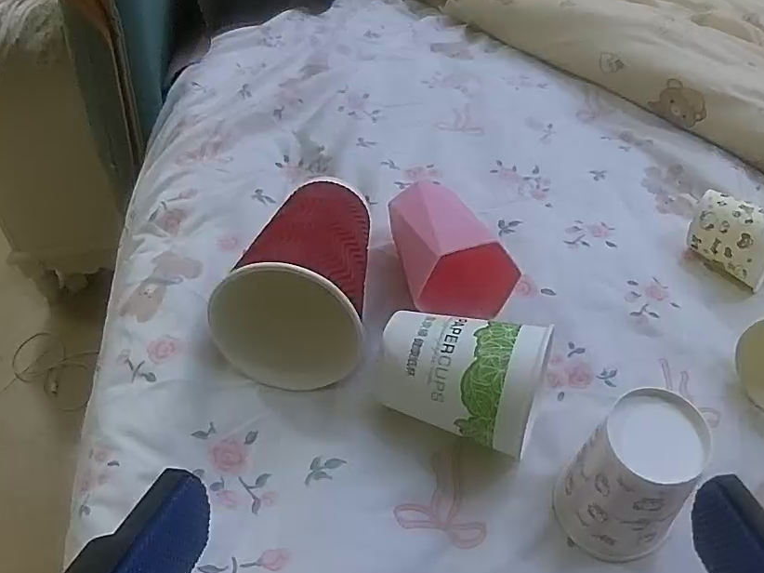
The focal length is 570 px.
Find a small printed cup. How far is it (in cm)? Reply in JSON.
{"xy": [734, 238], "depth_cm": 40.1}
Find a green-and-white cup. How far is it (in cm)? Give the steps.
Location: (469, 382)
Endpoints: (379, 352), (535, 393)
Apparent span = sqrt((535 - 379)**2 + (393 - 352)**2) = 161 px
True span ~ 7.9 cm
Distance from the camera = focal length * true span / apparent span = 570 * 7.9 / 161 = 28.0 cm
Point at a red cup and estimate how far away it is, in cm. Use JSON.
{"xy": [297, 285], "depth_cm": 27.6}
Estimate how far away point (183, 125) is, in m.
0.468
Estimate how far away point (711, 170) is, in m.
0.509
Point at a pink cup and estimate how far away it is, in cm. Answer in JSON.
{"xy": [451, 261], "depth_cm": 32.5}
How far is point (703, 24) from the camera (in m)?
0.729
